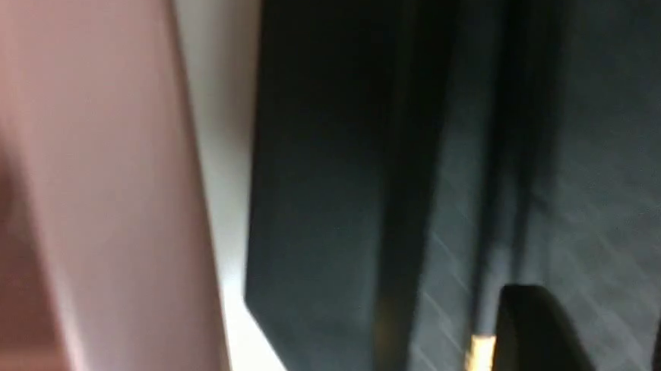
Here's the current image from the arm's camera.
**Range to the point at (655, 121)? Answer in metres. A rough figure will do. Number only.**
0.15

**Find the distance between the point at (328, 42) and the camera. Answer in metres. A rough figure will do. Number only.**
0.14

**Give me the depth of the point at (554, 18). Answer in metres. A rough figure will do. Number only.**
0.14

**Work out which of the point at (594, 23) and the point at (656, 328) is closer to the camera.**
point at (594, 23)

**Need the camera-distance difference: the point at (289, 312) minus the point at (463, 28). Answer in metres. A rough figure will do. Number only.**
0.02

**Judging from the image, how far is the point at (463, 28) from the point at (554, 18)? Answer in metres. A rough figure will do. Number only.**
0.02

